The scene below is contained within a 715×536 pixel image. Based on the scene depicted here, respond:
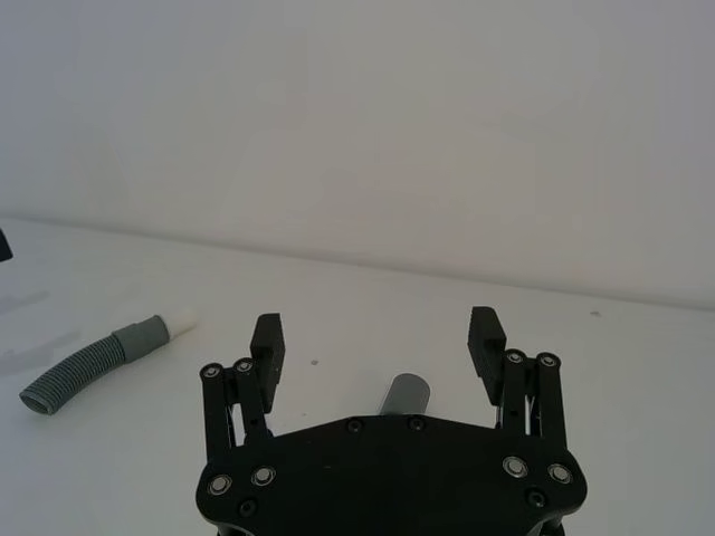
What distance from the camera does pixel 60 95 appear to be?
0.469m

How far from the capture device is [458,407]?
313 mm

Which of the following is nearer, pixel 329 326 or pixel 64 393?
pixel 64 393

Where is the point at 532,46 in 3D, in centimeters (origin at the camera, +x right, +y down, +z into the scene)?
(13.5, -17.0, 33.4)

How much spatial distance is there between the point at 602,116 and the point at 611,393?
0.212m

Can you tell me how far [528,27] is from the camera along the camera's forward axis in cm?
32.9

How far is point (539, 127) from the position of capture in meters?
0.363

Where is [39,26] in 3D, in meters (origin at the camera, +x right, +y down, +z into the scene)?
(-0.312, -0.240, 0.431)

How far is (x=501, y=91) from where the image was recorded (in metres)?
0.358

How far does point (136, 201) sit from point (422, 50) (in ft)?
1.230

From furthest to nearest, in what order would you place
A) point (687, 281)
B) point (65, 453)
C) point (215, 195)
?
point (215, 195) > point (687, 281) > point (65, 453)

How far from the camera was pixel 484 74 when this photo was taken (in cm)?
35.6

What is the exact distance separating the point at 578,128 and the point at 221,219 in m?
0.379

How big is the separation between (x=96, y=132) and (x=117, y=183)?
62 mm

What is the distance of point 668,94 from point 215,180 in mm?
423

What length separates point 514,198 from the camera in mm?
401

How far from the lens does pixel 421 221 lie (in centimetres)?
44.4

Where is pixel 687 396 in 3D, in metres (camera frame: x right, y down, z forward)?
(0.237, 0.092, 0.311)

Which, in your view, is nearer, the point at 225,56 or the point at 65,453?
the point at 65,453

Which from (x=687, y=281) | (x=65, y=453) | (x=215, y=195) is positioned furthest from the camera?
(x=215, y=195)

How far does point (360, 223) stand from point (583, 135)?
0.222m

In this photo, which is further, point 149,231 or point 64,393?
point 149,231

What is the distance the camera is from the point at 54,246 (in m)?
0.501
